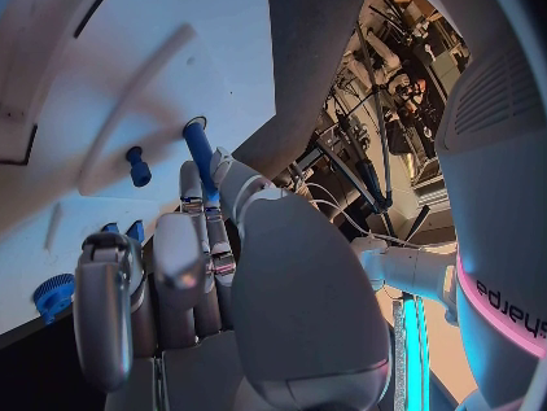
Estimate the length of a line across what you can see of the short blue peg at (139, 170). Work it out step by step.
Actual span ≈ 2.4 cm
Edge pixels: (132, 148), (144, 185)
Apparent span = √((144 − 132)² + (185 − 148)²) = 39 px
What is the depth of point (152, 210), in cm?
19.5
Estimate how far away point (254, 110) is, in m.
0.186
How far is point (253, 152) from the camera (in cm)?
30.1
